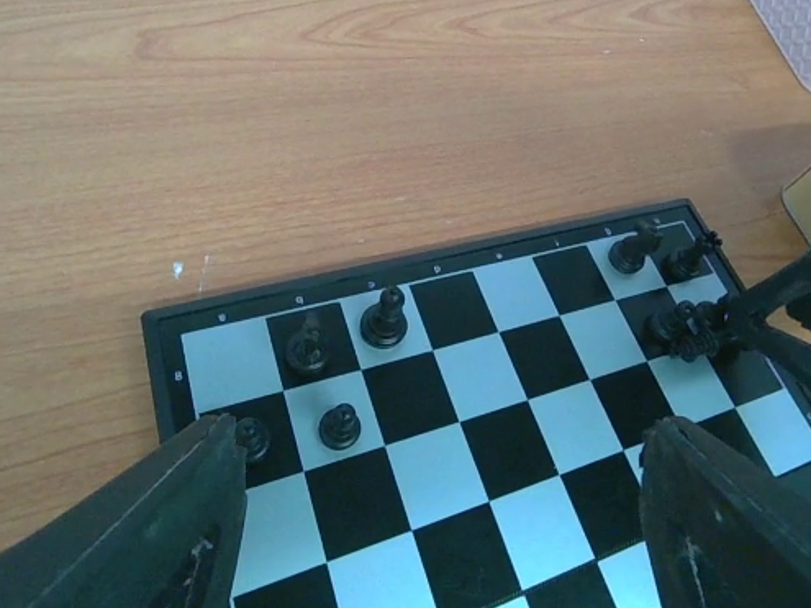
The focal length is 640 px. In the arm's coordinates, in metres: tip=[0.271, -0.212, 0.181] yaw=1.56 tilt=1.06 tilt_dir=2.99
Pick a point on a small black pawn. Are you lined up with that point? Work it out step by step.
Small black pawn: at (384, 323)
Spot straight below the gripper: (335, 579)
Error right in the image ≈ 0.009 m
Error up in the image ≈ 0.090 m
Image right, in the arm's axes = (cos(yaw), sin(yaw)) = (cos(1.56), sin(1.56)) = (0.011, 1.000)
Image up, in the arm's axes = (-sin(yaw), cos(yaw)) = (-1.000, 0.011)
Move = error right * image right + error up * image up = 0.009 * (0.011, 1.000) + 0.090 * (-1.000, 0.011) = (-0.090, 0.010) m
Target = tip + move = (0.271, -0.212) + (-0.090, 0.010) = (0.181, -0.202) m
Distance to move = sqrt((-0.090)^2 + 0.010^2) = 0.091 m
Lined up (within 0.02 m)? 0.091 >= 0.02, so no
